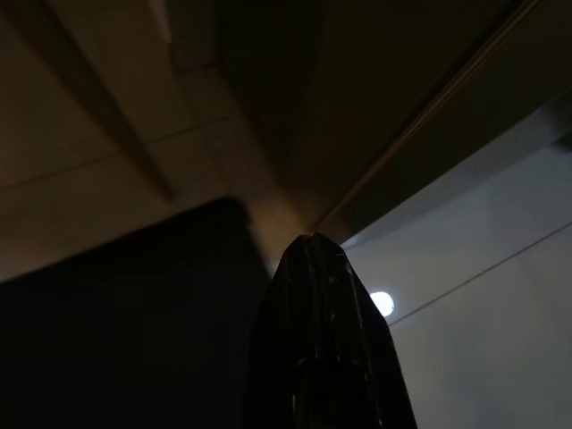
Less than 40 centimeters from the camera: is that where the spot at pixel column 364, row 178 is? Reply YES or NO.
NO
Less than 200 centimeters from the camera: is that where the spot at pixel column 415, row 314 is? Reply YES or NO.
YES
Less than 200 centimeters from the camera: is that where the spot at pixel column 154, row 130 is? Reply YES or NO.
YES
